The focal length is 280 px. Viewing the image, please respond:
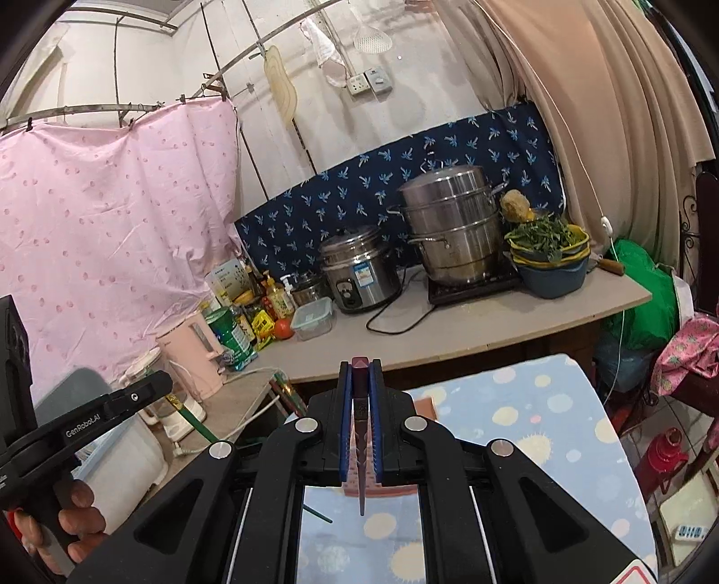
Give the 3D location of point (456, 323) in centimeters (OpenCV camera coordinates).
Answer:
(24.7, 5.5, 69.8)

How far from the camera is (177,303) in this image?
0.881 metres

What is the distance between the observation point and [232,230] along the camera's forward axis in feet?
4.017

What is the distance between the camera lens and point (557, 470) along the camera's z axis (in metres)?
0.269

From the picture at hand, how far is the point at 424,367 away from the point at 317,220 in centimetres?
78.9

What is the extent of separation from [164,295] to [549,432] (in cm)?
114.1

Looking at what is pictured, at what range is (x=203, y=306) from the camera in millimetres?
1015

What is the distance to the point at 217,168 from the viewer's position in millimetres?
1064

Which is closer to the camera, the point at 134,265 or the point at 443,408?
the point at 443,408

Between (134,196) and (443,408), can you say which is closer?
(443,408)

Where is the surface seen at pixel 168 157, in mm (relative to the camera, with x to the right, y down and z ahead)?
(-812, -609, 841)

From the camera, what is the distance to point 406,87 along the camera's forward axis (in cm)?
91.7

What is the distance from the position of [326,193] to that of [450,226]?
1.986 feet

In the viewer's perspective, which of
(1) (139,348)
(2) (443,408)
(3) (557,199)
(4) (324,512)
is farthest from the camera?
(3) (557,199)

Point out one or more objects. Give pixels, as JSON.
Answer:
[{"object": "dark maroon chopstick", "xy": [361, 431]}]

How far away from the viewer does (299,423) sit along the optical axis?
76 mm

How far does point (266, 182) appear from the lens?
1.227 m

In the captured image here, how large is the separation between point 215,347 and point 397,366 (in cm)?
53.8
